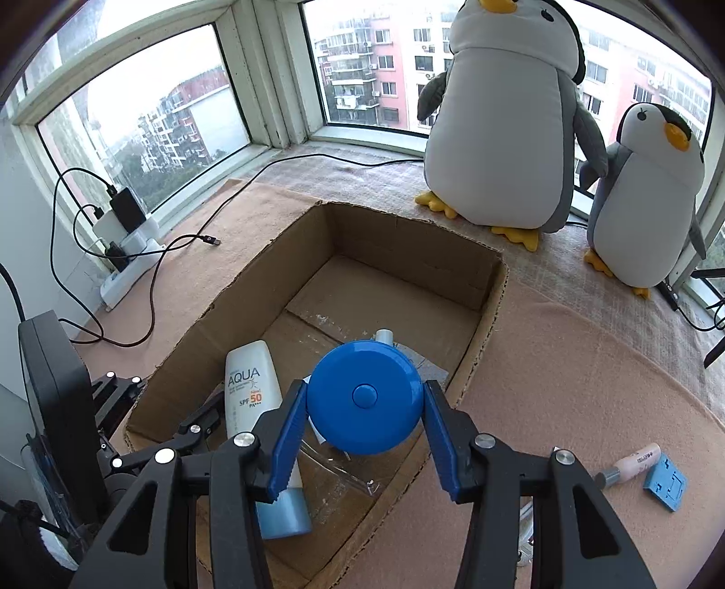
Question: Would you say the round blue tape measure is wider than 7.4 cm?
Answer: No

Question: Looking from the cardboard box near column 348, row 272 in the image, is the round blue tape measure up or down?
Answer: Down

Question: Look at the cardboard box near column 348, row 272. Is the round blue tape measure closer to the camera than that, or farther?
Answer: Closer

